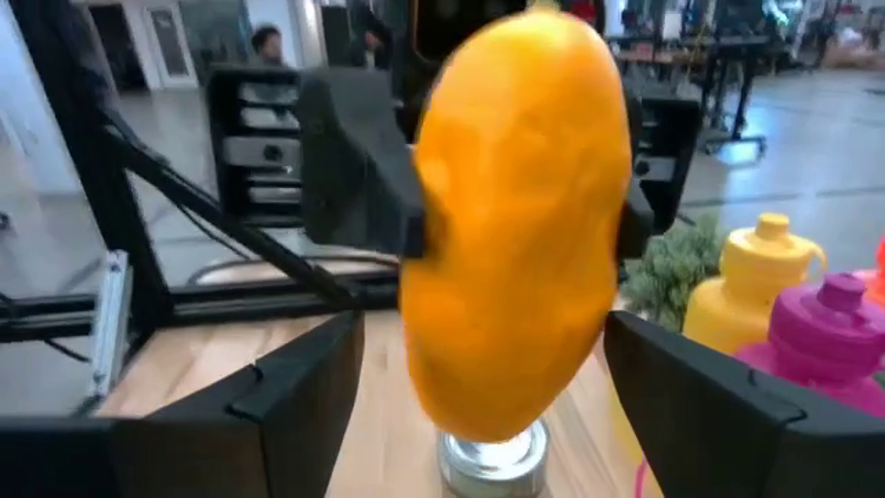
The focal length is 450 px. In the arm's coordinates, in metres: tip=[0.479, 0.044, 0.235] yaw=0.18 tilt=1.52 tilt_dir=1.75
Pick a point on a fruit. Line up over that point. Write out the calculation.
Fruit: pixel (512, 237)
Going straight down, the gripper lands at: (486, 327)
Error right in the picture ≈ 0.005 m
Error up in the picture ≈ -0.011 m (measured in the arm's xy plane; from this camera angle, the point appears above the landing spot)
Picture right, in the arm's axes = (cos(yaw), sin(yaw)) = (cos(0.18), sin(0.18)) = (0.984, 0.179)
Picture up, in the arm's axes = (-sin(yaw), cos(yaw)) = (-0.179, 0.984)
Move = error right × picture right + error up × picture up = 0.005 × (0.984, 0.179) + (-0.011) × (-0.179, 0.984) = (0.007, -0.010) m
New position = tip + move = (0.479, 0.044) + (0.007, -0.010) = (0.486, 0.034) m
Length of the move = √(0.007² + (-0.010)²) = 0.012 m
Lined up to begin with (within 0.02 m)? 0.012 < 0.02, so yes
